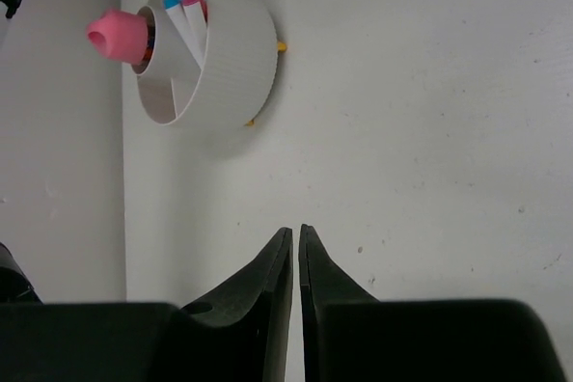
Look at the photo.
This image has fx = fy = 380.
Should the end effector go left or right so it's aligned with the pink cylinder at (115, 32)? left
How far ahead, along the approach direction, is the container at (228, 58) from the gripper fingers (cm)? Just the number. 21.4
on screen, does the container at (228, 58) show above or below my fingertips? above
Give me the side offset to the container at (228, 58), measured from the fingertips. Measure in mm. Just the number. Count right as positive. -65
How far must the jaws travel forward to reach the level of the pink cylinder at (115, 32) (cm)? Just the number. 21.9
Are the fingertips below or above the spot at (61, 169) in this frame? below
